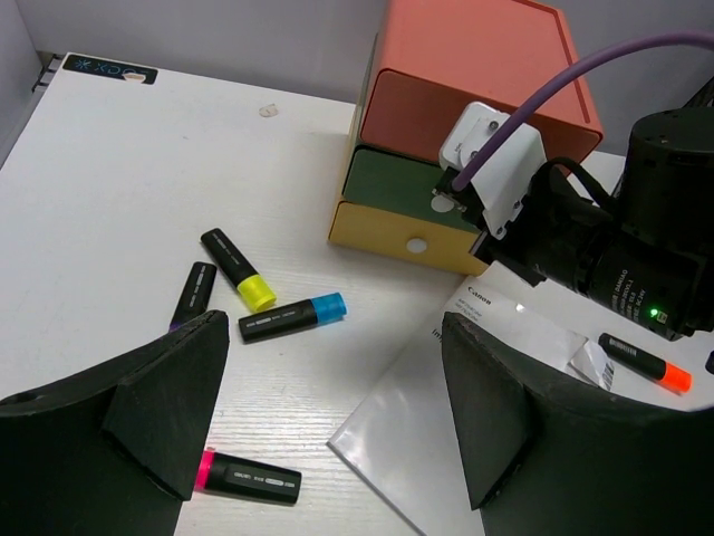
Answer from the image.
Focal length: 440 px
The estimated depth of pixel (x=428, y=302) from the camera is 48.7 cm.
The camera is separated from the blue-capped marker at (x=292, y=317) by 42.2 cm.
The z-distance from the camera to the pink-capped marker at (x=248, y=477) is 34.0 cm.
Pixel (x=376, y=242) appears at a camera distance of 48.7 cm.
